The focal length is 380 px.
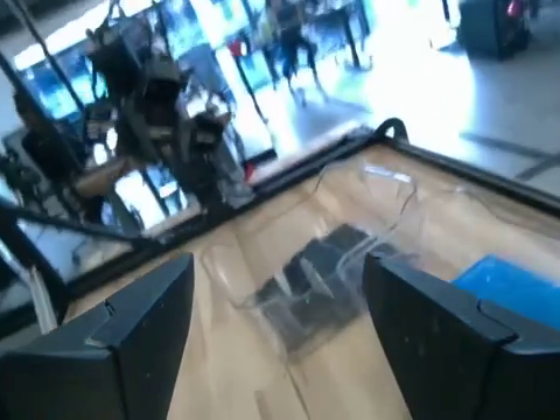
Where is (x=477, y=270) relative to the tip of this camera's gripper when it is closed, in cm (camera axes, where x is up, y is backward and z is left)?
(-4.2, -28.7, -19.7)

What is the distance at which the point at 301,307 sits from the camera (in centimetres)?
49.3

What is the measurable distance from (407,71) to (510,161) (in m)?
2.062

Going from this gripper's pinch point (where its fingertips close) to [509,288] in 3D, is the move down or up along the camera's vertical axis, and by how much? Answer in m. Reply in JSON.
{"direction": "down", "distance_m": 0.055}

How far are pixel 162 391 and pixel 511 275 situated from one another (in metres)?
0.388

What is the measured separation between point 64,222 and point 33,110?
1428 mm

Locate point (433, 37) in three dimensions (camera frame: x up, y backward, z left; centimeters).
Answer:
(172.3, -389.4, -152.8)

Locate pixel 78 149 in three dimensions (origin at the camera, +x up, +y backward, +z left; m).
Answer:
(0.304, -1.833, 1.018)

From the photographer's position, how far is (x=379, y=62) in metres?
4.316

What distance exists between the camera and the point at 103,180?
1628mm

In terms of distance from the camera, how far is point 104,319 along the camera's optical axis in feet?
0.213

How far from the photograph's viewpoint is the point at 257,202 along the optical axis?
2.560 ft

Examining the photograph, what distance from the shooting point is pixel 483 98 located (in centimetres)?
266.5

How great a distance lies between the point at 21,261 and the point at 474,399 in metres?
0.795

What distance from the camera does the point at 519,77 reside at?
8.962 ft

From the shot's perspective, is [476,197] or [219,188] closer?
[476,197]

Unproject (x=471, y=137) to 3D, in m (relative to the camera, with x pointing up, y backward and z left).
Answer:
(0.429, -2.307, -1.124)

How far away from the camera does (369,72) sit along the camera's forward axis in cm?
415.8

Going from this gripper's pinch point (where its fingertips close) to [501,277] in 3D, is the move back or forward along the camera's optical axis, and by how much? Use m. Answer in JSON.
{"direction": "forward", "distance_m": 0.270}

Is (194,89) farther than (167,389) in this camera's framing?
Yes

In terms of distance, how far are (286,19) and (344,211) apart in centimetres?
373.0

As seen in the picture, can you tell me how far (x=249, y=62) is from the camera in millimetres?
3891

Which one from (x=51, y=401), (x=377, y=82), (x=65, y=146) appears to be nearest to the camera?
(x=51, y=401)

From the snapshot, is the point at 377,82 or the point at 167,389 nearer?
the point at 167,389

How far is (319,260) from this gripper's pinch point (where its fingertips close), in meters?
0.456

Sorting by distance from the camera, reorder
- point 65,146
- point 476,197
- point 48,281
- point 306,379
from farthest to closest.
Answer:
point 65,146
point 48,281
point 476,197
point 306,379
